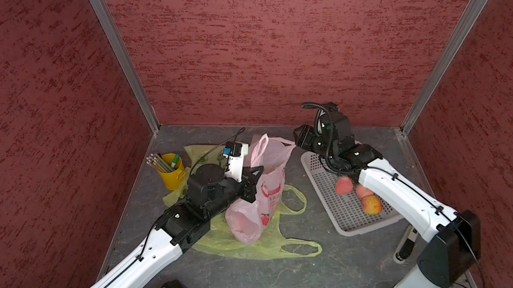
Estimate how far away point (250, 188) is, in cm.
60.5
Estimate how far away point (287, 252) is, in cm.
87.1
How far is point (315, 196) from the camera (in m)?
0.897
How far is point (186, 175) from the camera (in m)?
0.983
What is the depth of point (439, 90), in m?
1.039
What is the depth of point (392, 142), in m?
1.194
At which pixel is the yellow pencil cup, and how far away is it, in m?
(174, 179), 0.955 m
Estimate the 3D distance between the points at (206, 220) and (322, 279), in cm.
48.6
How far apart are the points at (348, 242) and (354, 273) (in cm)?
9.8
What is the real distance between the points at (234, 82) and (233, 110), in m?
0.156
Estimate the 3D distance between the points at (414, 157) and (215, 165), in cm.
101.5
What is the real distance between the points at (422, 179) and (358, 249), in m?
0.472
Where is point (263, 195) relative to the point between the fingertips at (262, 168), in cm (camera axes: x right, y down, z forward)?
0.2, 7.6, 3.0
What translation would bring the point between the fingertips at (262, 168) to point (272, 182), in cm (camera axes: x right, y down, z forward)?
2.7, 4.6, 7.0
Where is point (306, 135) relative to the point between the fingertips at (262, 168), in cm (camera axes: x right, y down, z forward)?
11.9, -8.9, 1.1
